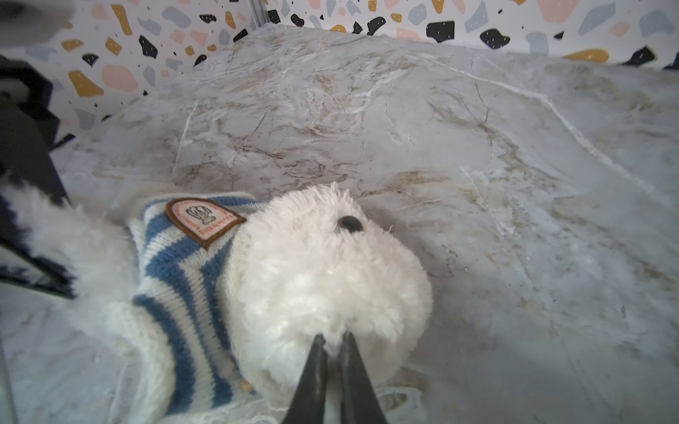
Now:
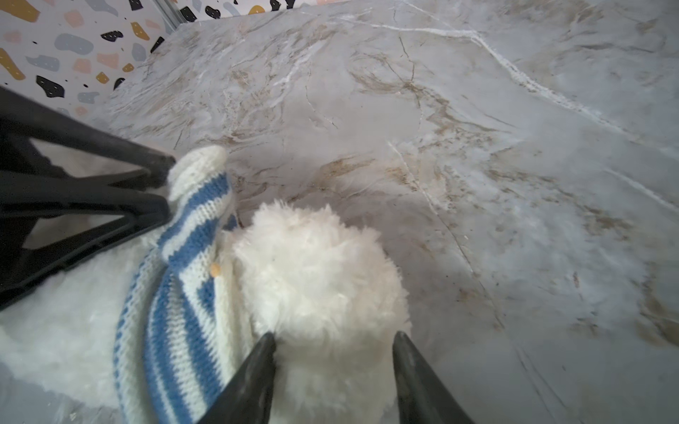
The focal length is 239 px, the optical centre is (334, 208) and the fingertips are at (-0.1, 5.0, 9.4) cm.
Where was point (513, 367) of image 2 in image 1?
[564, 366]
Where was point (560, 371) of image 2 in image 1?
[605, 378]
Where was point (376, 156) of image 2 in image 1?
[449, 176]
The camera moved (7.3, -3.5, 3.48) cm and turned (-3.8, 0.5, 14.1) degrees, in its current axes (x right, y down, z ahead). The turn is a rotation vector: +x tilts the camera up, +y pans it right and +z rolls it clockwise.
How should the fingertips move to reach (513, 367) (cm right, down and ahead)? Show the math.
In image 1: (564, 366)
Lens distortion: small
With the camera's turn undone = (564, 366) rotated by (3.8, -0.5, -14.1) degrees = (581, 286)
Parallax in y = 286 - 367 = -81 px
Pixels from centre = 286 - 208 = 78 px
Depth = (focal length * move down - pixels from centre * move ahead) / parallax = (239 * (-3.5) - 78 * 3.48) / (-81) = (-836.5 - 271.44) / (-81) = -1107.94 / (-81) = 13.7 cm
Right of the camera ≈ 10.3 cm
Down from the camera ≈ 8.5 cm
From the fingertips = (right, down, depth) - fingertips = (10.3, 8.5, 13.7) - (-0.1, 5.0, 9.4) = (10.4, 3.5, 4.3) cm
Would the fingertips close on that exact spot? no
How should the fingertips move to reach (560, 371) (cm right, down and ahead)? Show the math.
In image 1: (605, 378)
Lens distortion: small
With the camera's turn undone = (605, 378) rotated by (3.8, -0.5, -14.1) degrees = (621, 287)
Parallax in y = 287 - 371 = -84 px
Pixels from centre = 287 - 208 = 79 px
Depth = (focal length * move down - pixels from centre * move ahead) / parallax = (239 * (-3.5) - 79 * 3.48) / (-84) = (-836.5 - 274.92) / (-84) = -1111.42 / (-84) = 13.2 cm
Right of the camera ≈ 12.5 cm
Down from the camera ≈ 8.4 cm
From the fingertips = (right, down, depth) - fingertips = (12.5, 8.4, 13.2) - (-0.1, 5.0, 9.4) = (12.6, 3.4, 3.8) cm
Would the fingertips close on that exact spot? no
